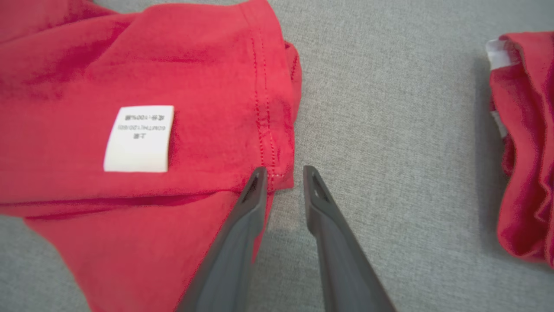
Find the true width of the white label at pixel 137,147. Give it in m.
0.026 m
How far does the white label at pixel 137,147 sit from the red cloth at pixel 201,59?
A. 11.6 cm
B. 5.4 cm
B. 5.4 cm
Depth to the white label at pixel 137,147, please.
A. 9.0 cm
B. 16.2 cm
A. 9.0 cm
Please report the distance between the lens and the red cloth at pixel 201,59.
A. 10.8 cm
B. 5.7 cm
A. 10.8 cm
